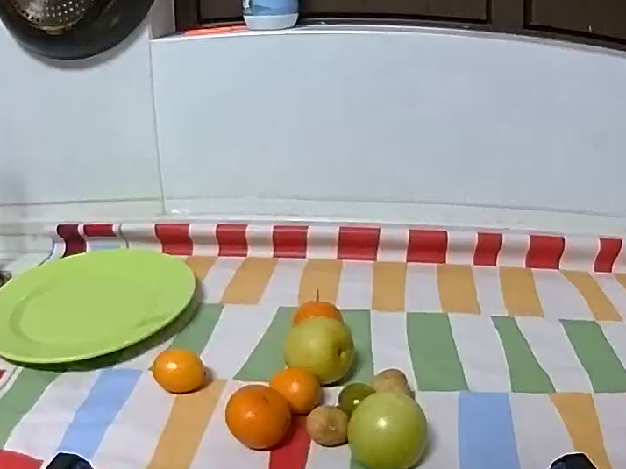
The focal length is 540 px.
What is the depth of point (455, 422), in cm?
35.1
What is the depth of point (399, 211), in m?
0.581
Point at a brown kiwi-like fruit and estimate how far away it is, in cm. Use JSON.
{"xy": [327, 423], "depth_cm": 32.6}
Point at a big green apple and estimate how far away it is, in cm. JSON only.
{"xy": [387, 431], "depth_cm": 30.0}
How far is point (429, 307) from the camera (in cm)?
49.5
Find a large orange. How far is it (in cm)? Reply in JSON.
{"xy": [259, 416], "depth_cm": 32.1}
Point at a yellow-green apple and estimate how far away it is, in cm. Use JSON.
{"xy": [318, 350], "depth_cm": 37.1}
